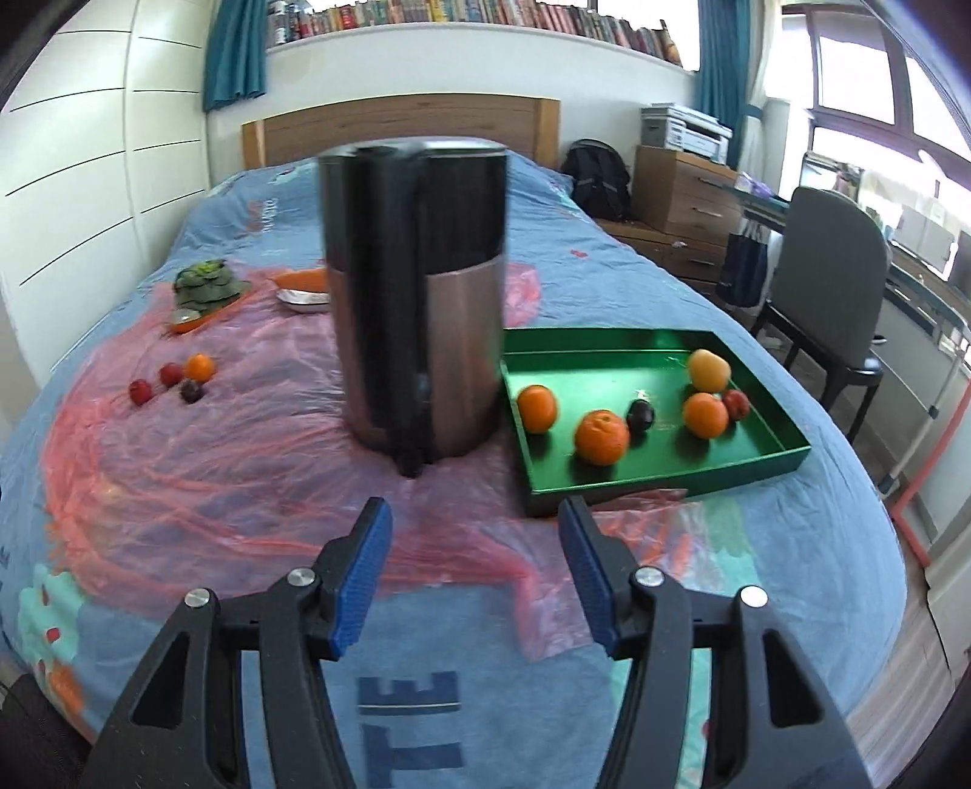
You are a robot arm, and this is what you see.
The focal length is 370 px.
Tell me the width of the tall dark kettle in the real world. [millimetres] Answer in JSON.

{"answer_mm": 122}

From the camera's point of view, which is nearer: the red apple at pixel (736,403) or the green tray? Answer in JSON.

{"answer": "red apple"}

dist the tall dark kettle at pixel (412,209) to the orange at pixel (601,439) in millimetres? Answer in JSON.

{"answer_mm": 210}

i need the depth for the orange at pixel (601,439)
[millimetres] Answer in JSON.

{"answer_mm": 274}

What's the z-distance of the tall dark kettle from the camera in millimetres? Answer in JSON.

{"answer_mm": 147}

